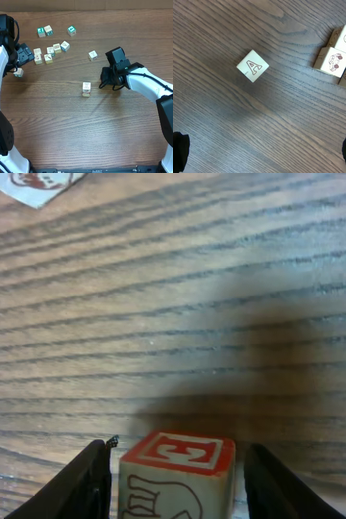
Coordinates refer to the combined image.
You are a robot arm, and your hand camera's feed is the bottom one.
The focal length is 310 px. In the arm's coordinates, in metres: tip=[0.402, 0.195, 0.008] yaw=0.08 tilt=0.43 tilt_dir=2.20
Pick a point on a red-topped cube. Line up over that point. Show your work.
Red-topped cube: at (173, 457)
Where the gripper would land: (184, 459)
Error right in the image ≈ -0.002 m
Error up in the image ≈ 0.004 m
Image right, in the arm's axes = (cos(yaw), sin(yaw)) = (cos(0.08), sin(0.08)) = (0.997, 0.080)
Image up, in the arm's axes = (-sin(yaw), cos(yaw)) = (-0.080, 0.997)
Move = error right × image right + error up × image up = -0.002 × (0.997, 0.080) + 0.004 × (-0.080, 0.997) = (-0.002, 0.004) m
Target = tip + move = (0.402, 0.195) + (-0.002, 0.004) = (0.400, 0.199) m
Distance to move = √((-0.002)² + 0.004²) = 0.004 m
Lined up before moving (within 0.02 m)? 0.004 < 0.02, so yes
